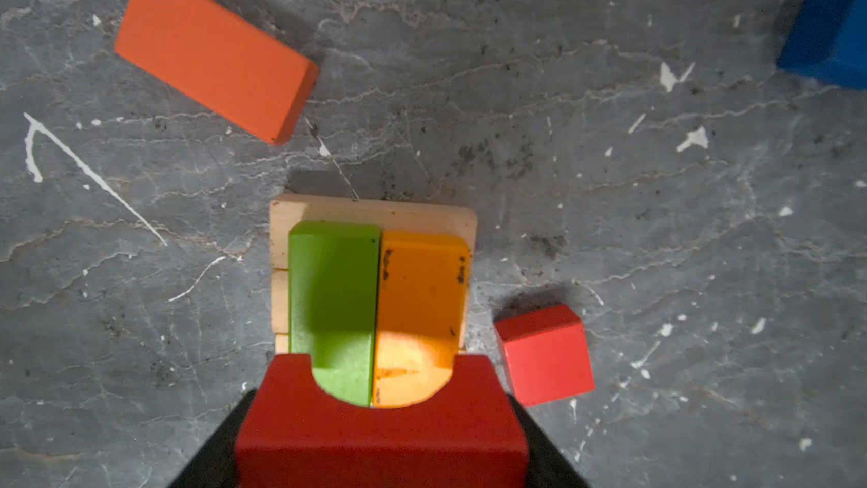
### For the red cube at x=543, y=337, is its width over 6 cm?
No.

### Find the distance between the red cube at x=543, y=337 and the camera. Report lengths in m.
0.130 m.

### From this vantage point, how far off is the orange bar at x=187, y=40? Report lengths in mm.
114 mm.

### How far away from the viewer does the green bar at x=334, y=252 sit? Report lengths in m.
0.111 m.

